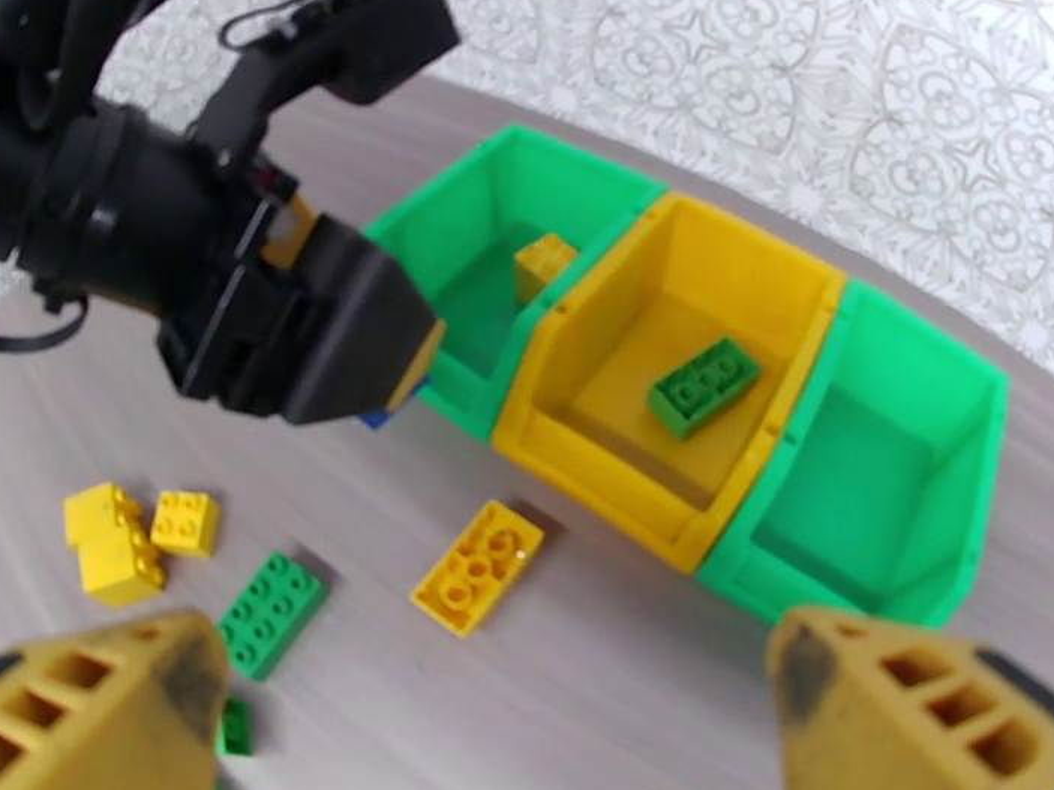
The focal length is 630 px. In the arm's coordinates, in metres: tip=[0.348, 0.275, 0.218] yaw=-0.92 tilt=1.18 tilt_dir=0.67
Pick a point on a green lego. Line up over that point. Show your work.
Green lego: pixel (282, 595)
Where the gripper would land: (536, 740)
Offset right in the image ≈ -0.123 m
Offset up in the image ≈ 0.066 m
Image right, in the arm's axes = (cos(yaw), sin(yaw)) = (cos(-0.92), sin(-0.92)) = (0.606, -0.796)
Image up, in the arm's axes = (-sin(yaw), cos(yaw)) = (0.796, 0.606)
Move = offset right * image right + offset up * image up = -0.123 * (0.606, -0.796) + 0.066 * (0.796, 0.606) = (-0.022, 0.138) m
New position = tip + move = (0.348, 0.275) + (-0.022, 0.138) = (0.326, 0.413) m
Distance to move = sqrt((-0.022)^2 + 0.138^2) = 0.140 m
Lined up before the move (within 0.02 m)? 0.140 >= 0.02, so no
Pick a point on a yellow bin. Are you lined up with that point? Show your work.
Yellow bin: pixel (694, 276)
Where the gripper would land: (536, 740)
Offset right in the image ≈ 0.109 m
Offset up in the image ≈ 0.257 m
Image right, in the arm's axes = (cos(yaw), sin(yaw)) = (cos(-0.92), sin(-0.92)) = (0.606, -0.796)
Image up, in the arm's axes = (-sin(yaw), cos(yaw)) = (0.796, 0.606)
Move = offset right * image right + offset up * image up = 0.109 * (0.606, -0.796) + 0.257 * (0.796, 0.606) = (0.271, 0.069) m
New position = tip + move = (0.348, 0.275) + (0.271, 0.069) = (0.619, 0.344) m
Distance to move = sqrt(0.271^2 + 0.069^2) = 0.280 m
Lined up (within 0.02 m)? 0.280 >= 0.02, so no
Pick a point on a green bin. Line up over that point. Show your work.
Green bin: pixel (865, 510)
Where the gripper would land: (536, 740)
Offset right in the image ≈ 0.193 m
Offset up in the image ≈ 0.103 m
Image right, in the arm's axes = (cos(yaw), sin(yaw)) = (cos(-0.92), sin(-0.92)) = (0.606, -0.796)
Image up, in the arm's axes = (-sin(yaw), cos(yaw)) = (0.796, 0.606)
Move = offset right * image right + offset up * image up = 0.193 * (0.606, -0.796) + 0.103 * (0.796, 0.606) = (0.199, -0.091) m
New position = tip + move = (0.348, 0.275) + (0.199, -0.091) = (0.547, 0.184) m
Distance to move = sqrt(0.199^2 + (-0.091)^2) = 0.219 m
Lined up before the move (within 0.02 m)? 0.219 >= 0.02, so no
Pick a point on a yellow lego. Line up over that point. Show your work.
Yellow lego: pixel (500, 543)
Where the gripper would land: (536, 740)
Offset right in the image ≈ -0.015 m
Offset up in the image ≈ 0.099 m
Image right, in the arm's axes = (cos(yaw), sin(yaw)) = (cos(-0.92), sin(-0.92)) = (0.606, -0.796)
Image up, in the arm's axes = (-sin(yaw), cos(yaw)) = (0.796, 0.606)
Move = offset right * image right + offset up * image up = -0.015 * (0.606, -0.796) + 0.099 * (0.796, 0.606) = (0.070, 0.072) m
New position = tip + move = (0.348, 0.275) + (0.070, 0.072) = (0.418, 0.347) m
Distance to move = sqrt(0.070^2 + 0.072^2) = 0.100 m
Lined up before the move (within 0.02 m)? 0.100 >= 0.02, so no
